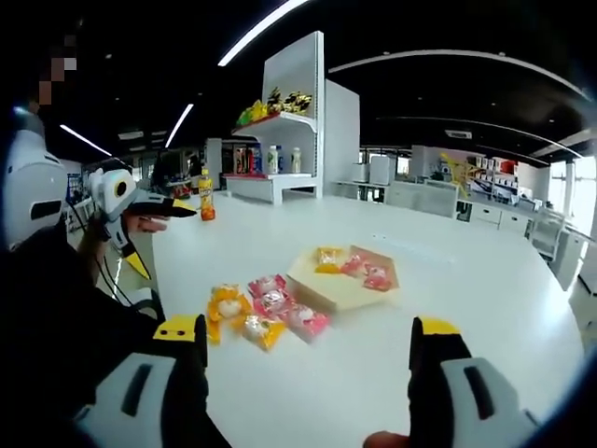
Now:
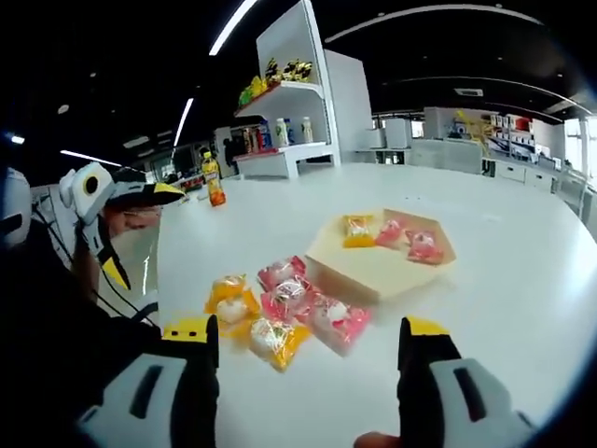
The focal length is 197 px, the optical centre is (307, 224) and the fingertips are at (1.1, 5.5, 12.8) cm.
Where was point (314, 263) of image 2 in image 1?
[292, 281]
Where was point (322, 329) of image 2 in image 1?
[295, 325]
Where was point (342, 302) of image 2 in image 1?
[310, 308]
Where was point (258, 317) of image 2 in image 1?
[250, 314]
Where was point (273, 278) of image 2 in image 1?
[261, 289]
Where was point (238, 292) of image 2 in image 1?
[234, 296]
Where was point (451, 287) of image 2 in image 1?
[394, 307]
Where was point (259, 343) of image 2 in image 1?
[251, 332]
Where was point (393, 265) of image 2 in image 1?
[351, 288]
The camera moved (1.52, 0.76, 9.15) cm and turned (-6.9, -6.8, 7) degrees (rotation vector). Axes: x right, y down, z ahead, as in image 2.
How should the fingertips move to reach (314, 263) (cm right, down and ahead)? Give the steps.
Same point in image 1: (292, 281)
Lens distortion: small
Corrected for the turn = (292, 281) rotated by (6.9, 6.8, -7) degrees = (321, 256)
Shift in x = 321 - 314 = 7 px, too small to triangulate
Depth ≈ 24.2 cm
Right of the camera ≈ 1.0 cm
Down from the camera ≈ 4.9 cm
From the fingertips = (right, down, depth) - fingertips = (1.0, 4.9, 24.2) - (1.1, 5.5, 12.8) = (-0.1, -0.6, 11.4) cm
If I closed now, would that point be between the fingertips? no
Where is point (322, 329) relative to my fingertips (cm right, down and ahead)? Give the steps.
Same point in image 1: (295, 325)
Lens distortion: too large to triangulate
Depth ≈ 16.7 cm
Right of the camera ≈ 1.4 cm
Down from the camera ≈ 9.8 cm
From the fingertips = (right, down, depth) - fingertips = (1.4, 9.8, 16.7) - (1.1, 5.5, 12.8) = (0.3, 4.3, 3.9) cm
If I closed now, would that point be between the fingertips? no
